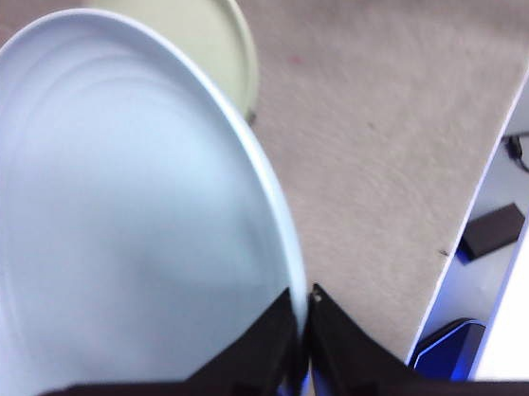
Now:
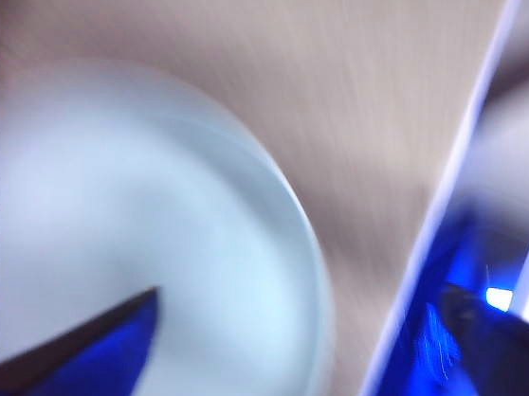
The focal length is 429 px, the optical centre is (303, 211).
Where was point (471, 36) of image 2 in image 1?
[466, 175]
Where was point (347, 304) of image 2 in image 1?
[405, 300]
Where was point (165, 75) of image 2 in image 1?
[311, 179]
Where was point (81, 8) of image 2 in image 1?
[267, 143]
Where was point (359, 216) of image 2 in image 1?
[412, 255]
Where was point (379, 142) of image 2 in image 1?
[422, 219]
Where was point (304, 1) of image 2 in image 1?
[385, 152]
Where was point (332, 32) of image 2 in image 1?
[398, 167]
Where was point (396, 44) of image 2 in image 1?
[430, 175]
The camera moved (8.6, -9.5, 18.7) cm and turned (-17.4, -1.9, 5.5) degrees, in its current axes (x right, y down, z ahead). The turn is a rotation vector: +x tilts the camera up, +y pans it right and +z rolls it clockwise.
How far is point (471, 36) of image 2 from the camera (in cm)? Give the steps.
Same point in image 1: (466, 175)
Lens distortion: small
Without the rotation = (466, 175) rotated by (17.4, 1.9, -5.5) degrees = (486, 16)
Shift in y = 16 - 36 = -20 px
Pixels from centre = 16 - 211 = -195 px
Depth = (focal length × move down - pixels from centre × move ahead) / shift = (429 × (-9.5) - (-195) × 18.7) / (-20) = (-4075.5 - (-3646.5)) / (-20) = -429 / (-20) = 21.4 cm
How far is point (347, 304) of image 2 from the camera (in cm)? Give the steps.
Same point in image 1: (405, 300)
Lens distortion: small
Without the rotation = (405, 300) rotated by (17.4, 1.9, -5.5) degrees = (421, 158)
Shift in y = 158 - 304 = -146 px
Pixels from centre = 158 - 211 = -53 px
Depth = (focal length × move down - pixels from centre × move ahead) / shift = (429 × (-9.5) - (-53) × 18.7) / (-146) = (-4075.5 - (-991.1)) / (-146) = -3084.4 / (-146) = 21.1 cm
